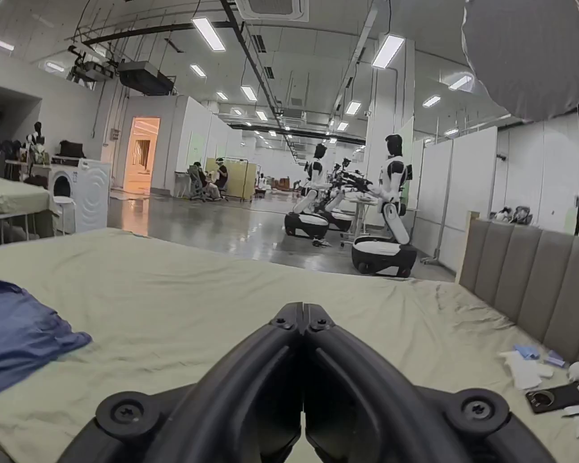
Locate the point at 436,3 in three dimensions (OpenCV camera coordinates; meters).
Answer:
(3.077, -4.650, 3.188)

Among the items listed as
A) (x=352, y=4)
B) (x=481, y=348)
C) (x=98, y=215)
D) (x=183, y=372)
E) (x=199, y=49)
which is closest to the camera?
(x=183, y=372)

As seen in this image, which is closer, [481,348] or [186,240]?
[481,348]

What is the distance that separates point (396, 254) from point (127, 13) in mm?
8517

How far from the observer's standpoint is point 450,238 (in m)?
2.932

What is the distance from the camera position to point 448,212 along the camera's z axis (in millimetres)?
3017

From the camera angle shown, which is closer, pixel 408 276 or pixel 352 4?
pixel 408 276

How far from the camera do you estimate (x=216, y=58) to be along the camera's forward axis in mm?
6971

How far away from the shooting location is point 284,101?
8438 mm

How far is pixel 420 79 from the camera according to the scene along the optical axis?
612.6cm

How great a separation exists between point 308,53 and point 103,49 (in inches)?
249.62

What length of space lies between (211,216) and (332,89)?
6415 millimetres

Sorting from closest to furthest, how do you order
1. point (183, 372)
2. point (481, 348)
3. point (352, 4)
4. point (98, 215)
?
point (183, 372)
point (481, 348)
point (98, 215)
point (352, 4)

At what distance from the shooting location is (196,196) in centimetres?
715.9

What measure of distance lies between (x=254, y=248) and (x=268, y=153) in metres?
5.751

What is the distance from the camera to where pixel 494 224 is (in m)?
0.865

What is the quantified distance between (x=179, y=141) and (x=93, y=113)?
3056mm

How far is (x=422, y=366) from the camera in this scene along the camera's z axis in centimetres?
49.5

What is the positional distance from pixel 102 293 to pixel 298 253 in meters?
2.827

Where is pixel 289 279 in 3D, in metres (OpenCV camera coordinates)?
(0.001, 0.193, 1.019)

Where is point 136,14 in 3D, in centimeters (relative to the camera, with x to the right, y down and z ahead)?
(-436.9, -573.9, 437.7)

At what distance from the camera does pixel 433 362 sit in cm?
50.6

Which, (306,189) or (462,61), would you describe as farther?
(462,61)
